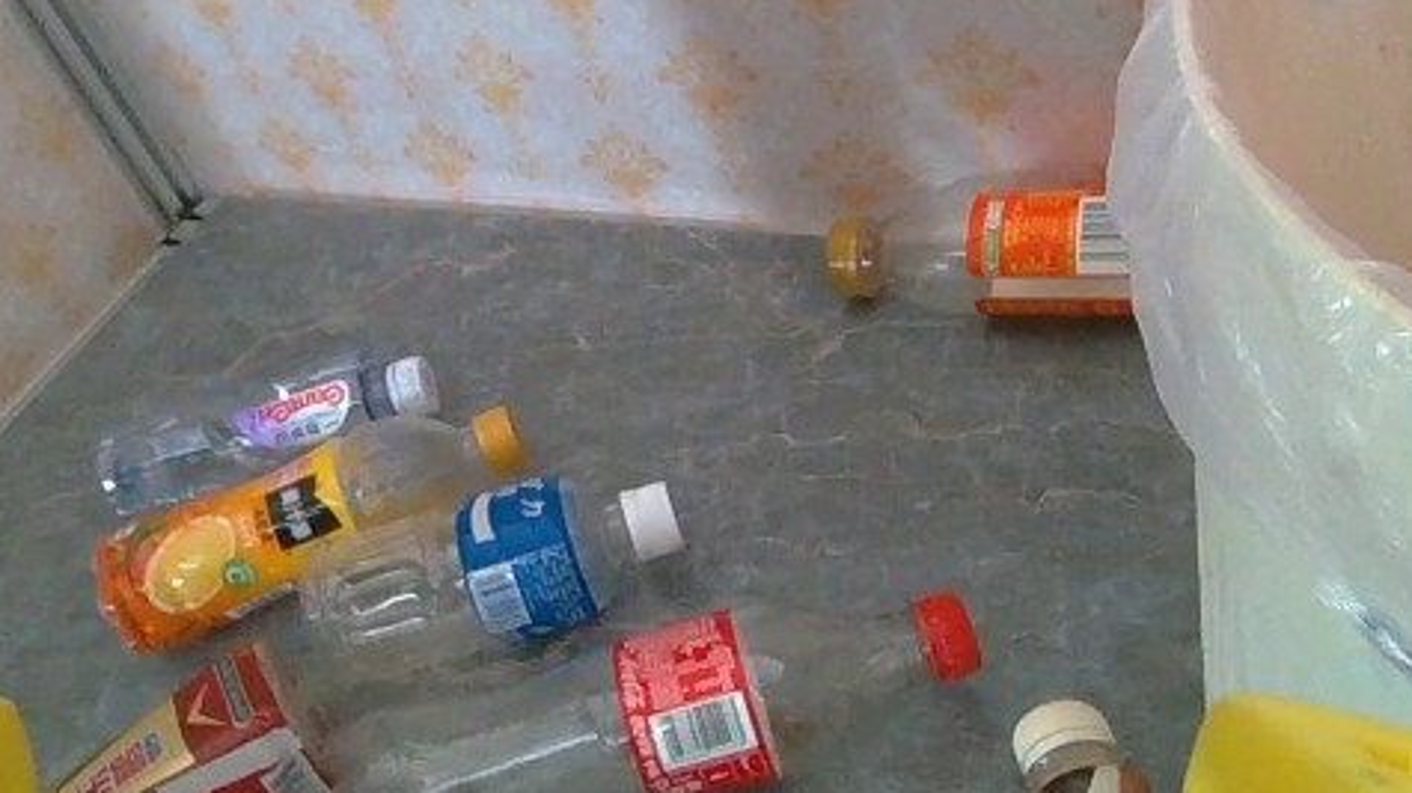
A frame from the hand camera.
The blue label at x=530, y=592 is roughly 46 millimeters across.
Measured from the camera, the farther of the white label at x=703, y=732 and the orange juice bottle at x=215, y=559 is the orange juice bottle.
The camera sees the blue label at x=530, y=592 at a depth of 472 millimeters.
